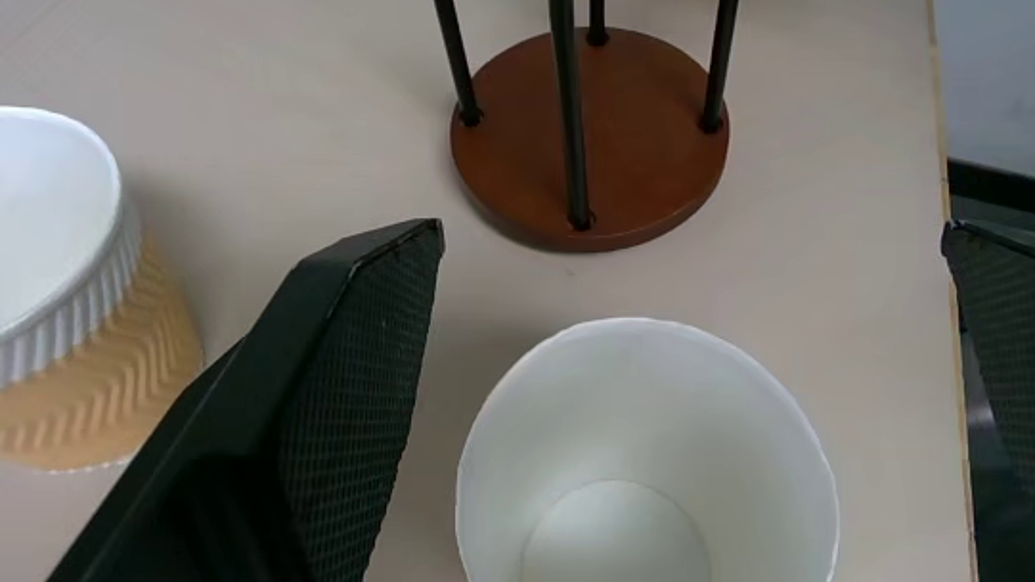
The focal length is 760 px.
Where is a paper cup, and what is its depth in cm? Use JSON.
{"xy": [647, 498], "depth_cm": 21.2}
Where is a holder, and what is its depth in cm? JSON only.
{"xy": [657, 127], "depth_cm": 29.9}
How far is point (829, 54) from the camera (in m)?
0.344
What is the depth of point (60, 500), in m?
0.213
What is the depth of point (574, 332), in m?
0.160
